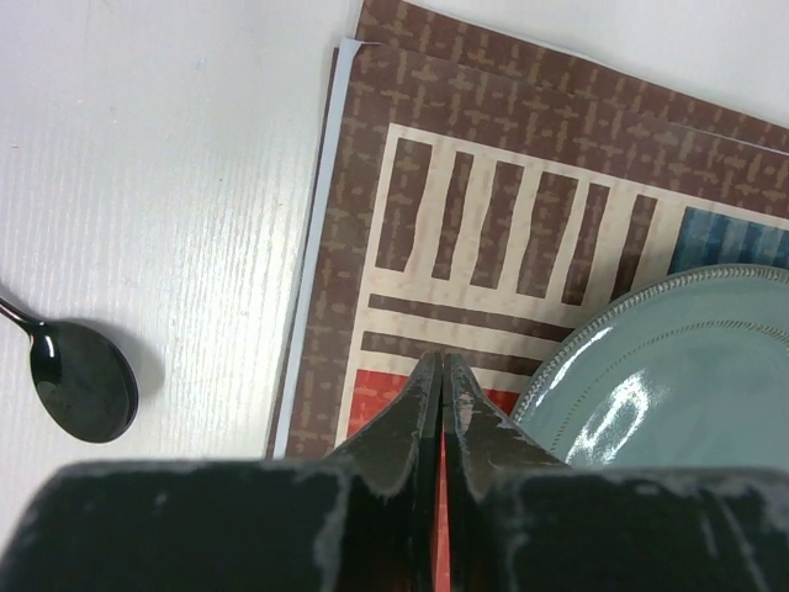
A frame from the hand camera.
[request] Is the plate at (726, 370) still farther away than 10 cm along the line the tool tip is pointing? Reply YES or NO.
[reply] NO
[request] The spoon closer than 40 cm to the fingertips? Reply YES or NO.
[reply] YES
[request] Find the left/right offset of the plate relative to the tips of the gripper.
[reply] Right by 13.8 cm
